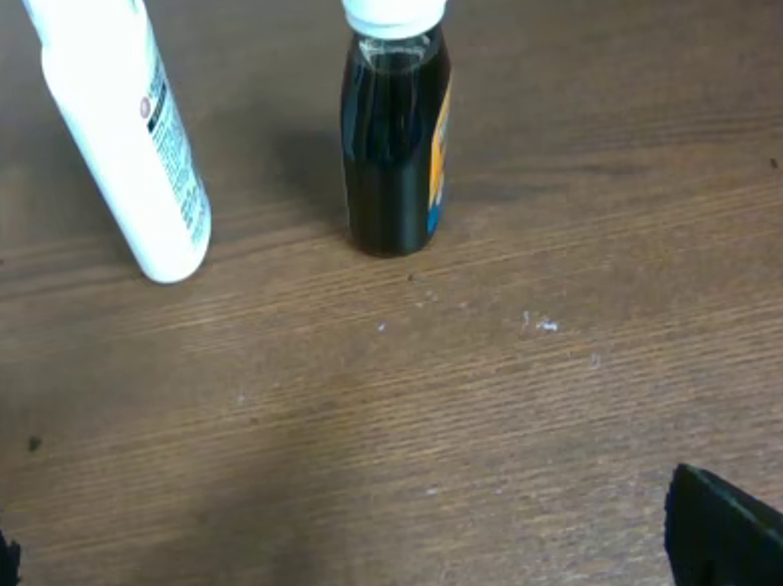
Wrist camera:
**In the image, which vertical direction moves the gripper away from the white bottle at 101,61?**
down

**Keeping the gripper fixed, which way in the image must the white bottle at 101,61 be moved to line up with it: left or right?**
right

